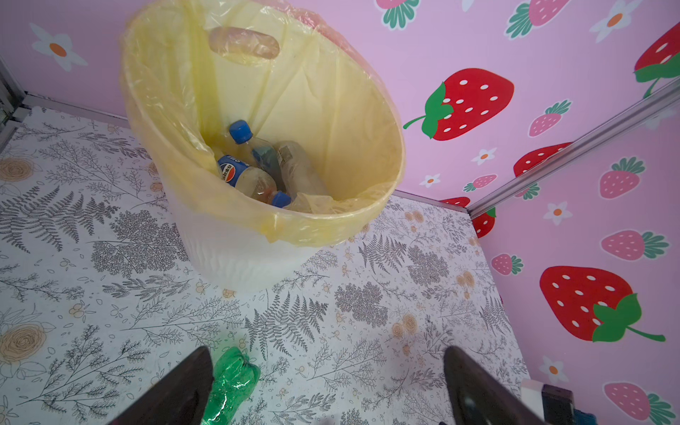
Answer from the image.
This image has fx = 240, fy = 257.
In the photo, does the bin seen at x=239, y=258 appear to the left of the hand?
yep
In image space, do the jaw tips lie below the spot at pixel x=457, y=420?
Nope.
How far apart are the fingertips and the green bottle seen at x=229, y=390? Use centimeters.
About 28 cm from the green bottle seen at x=229, y=390.
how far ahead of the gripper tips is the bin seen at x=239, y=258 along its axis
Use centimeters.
Around 15 cm to go.
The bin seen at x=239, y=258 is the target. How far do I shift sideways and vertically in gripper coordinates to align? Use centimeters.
The alignment correction needed for the bin seen at x=239, y=258 in gripper coordinates is 10 cm to the left and 6 cm down.
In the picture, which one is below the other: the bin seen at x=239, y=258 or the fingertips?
The fingertips appear below the bin seen at x=239, y=258 in the picture.
